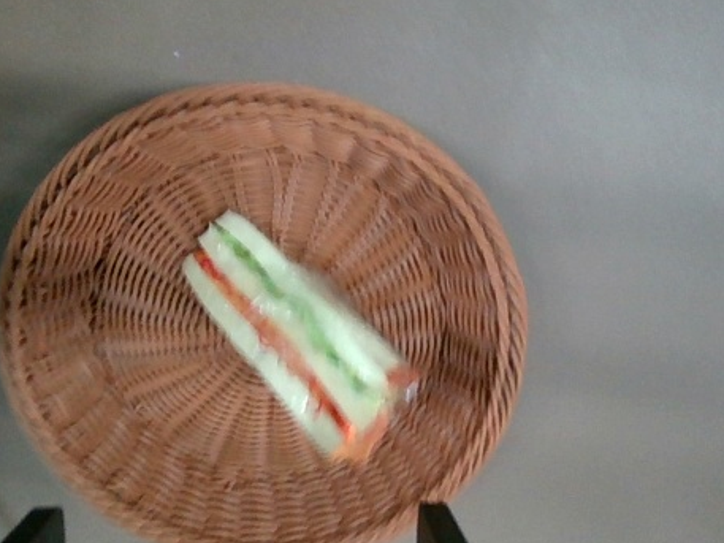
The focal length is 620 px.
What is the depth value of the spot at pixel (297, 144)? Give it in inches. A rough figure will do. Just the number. 13
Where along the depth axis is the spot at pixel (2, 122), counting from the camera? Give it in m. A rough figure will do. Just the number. 0.34
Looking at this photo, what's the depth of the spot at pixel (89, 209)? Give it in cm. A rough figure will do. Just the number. 32
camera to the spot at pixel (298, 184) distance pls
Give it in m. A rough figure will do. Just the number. 0.35
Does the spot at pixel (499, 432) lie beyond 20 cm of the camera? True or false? True.
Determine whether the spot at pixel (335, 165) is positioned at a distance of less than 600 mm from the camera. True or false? True.
